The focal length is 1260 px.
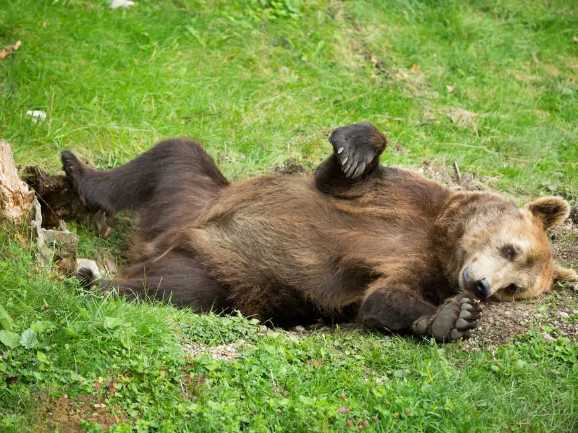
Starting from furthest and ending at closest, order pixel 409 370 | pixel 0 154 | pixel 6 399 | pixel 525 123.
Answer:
pixel 525 123
pixel 0 154
pixel 409 370
pixel 6 399

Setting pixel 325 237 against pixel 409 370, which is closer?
pixel 409 370

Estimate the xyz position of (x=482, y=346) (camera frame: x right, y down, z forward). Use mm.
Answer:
(1392, 934, 9041)

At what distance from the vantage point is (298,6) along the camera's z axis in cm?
1852

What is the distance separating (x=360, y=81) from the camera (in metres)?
17.4

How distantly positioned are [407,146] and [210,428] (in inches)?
355

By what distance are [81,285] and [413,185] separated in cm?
315

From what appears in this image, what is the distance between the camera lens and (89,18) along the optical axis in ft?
54.3

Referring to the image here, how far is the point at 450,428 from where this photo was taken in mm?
7217

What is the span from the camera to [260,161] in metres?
14.3

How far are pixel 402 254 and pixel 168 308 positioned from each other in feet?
6.80

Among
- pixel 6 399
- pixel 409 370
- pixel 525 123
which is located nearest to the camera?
pixel 6 399

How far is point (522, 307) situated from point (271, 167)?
15.7 ft

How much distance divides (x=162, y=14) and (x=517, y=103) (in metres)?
5.34

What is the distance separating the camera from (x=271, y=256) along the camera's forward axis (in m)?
10.7

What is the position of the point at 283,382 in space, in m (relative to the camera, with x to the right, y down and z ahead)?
(-0.04, 1.03, 7.81)

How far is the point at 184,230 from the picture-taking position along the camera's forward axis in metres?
11.3

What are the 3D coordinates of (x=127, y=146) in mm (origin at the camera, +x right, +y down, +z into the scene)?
(-1786, -779, 13980)

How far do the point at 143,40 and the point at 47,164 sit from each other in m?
4.21

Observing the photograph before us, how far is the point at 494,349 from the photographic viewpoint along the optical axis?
8962mm

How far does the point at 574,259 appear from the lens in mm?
11606

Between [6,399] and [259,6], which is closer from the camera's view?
[6,399]

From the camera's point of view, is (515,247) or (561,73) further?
(561,73)
